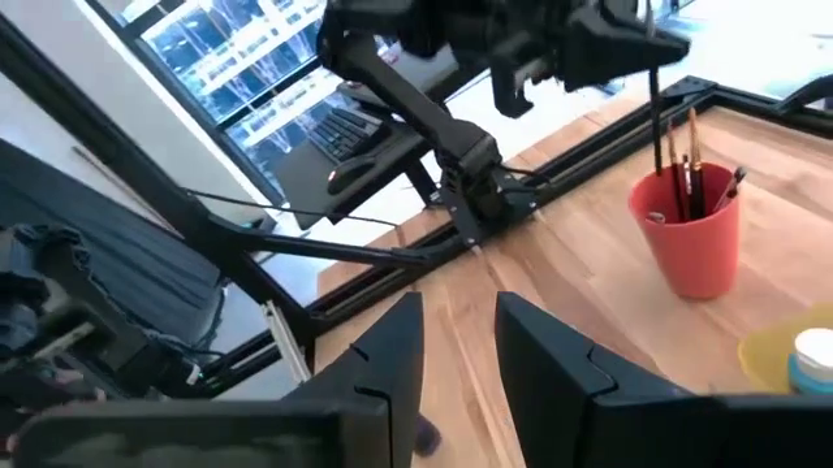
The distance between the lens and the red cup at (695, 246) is 36 centimeters.
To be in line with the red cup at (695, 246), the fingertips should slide 22 centimeters to the right.
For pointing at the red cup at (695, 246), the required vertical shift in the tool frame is down.
